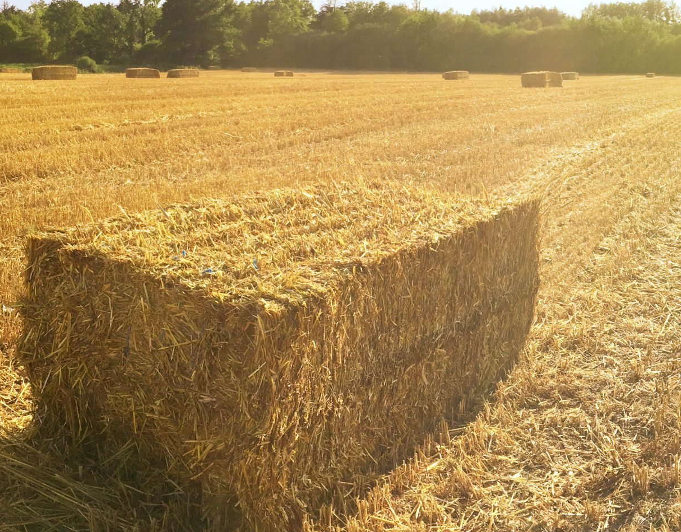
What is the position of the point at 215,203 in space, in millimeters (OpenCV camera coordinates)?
(-899, -460, 5390)

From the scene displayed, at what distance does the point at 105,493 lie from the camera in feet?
14.0

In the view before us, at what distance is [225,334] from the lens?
369 centimetres

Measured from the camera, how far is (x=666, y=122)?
22353 mm

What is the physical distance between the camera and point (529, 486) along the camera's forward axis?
14.6 ft

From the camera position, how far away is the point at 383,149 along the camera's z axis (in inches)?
646

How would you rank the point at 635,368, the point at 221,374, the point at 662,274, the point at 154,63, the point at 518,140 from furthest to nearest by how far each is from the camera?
the point at 154,63, the point at 518,140, the point at 662,274, the point at 635,368, the point at 221,374

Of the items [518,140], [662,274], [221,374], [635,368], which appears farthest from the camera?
[518,140]

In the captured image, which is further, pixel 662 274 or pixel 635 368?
pixel 662 274

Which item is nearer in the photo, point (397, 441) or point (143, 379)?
point (143, 379)

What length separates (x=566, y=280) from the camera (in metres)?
8.07

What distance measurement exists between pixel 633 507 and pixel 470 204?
9.07ft

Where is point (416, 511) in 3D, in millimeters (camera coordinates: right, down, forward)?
(432, 1365, 4228)

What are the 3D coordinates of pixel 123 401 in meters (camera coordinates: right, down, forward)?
(-1.19, 0.74, 4.24)

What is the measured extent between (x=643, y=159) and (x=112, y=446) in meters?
14.1

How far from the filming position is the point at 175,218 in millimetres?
5015

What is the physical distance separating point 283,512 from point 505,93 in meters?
33.1

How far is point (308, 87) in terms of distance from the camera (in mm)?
36187

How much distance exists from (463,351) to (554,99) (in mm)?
28325

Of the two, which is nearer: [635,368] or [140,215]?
[140,215]

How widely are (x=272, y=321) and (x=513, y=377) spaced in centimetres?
279

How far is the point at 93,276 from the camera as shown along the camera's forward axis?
4208 mm

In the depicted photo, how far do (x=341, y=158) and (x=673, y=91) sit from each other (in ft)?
107
